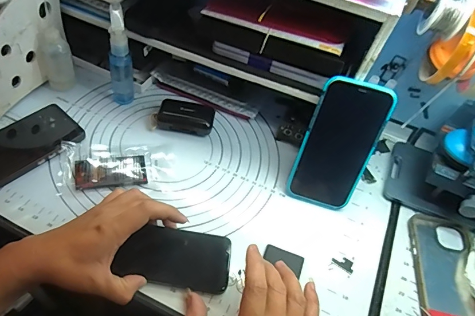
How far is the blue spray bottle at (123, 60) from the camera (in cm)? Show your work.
Opposite edges: (115, 3), (124, 104)
Real size across the line of sight ≈ 13.6 cm
Size in the image = √((124 - 115)² + (104 - 3)²) = 101 px
Focal length ≈ 370 px
Depth = focal length × real size / size in the image = 370 × 13.6 / 101 = 49.8 cm
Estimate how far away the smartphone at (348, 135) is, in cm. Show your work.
Opposite edges: (365, 82), (316, 205)
Real size across the line of sight ≈ 15.4 cm
Size in the image = √((365 - 316)² + (205 - 82)²) = 132 px
Depth = focal length × real size / size in the image = 370 × 15.4 / 132 = 43.2 cm
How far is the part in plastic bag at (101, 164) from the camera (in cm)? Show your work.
Opposite edges: (60, 166), (155, 172)
Real size across the line of sight ≈ 12.1 cm
Size in the image = √((155 - 60)² + (172 - 166)²) = 95 px
Depth = focal length × real size / size in the image = 370 × 12.1 / 95 = 47.1 cm
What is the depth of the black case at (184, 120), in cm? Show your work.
Opposite edges: (155, 114), (213, 124)
Real size across the line of sight ≈ 8.1 cm
Size in the image = √((213 - 155)² + (124 - 114)²) = 59 px
Depth = focal length × real size / size in the image = 370 × 8.1 / 59 = 50.8 cm
